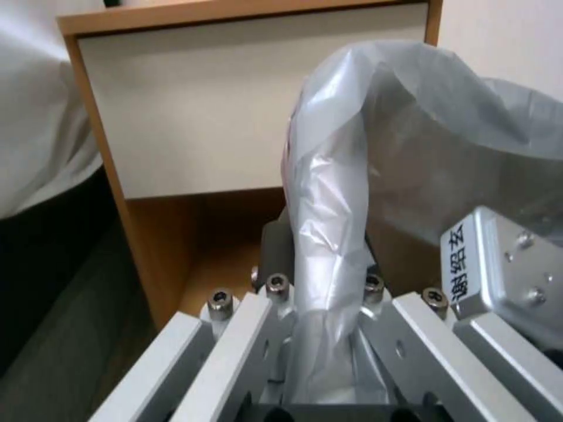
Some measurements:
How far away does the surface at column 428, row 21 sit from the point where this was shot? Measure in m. 0.282 m
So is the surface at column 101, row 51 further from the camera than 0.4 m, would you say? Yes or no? no
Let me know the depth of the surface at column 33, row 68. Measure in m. 0.319 m
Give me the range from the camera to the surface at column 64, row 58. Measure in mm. 359 mm
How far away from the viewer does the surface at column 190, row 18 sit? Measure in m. 0.267 m
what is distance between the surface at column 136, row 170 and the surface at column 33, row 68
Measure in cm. 13.5 cm
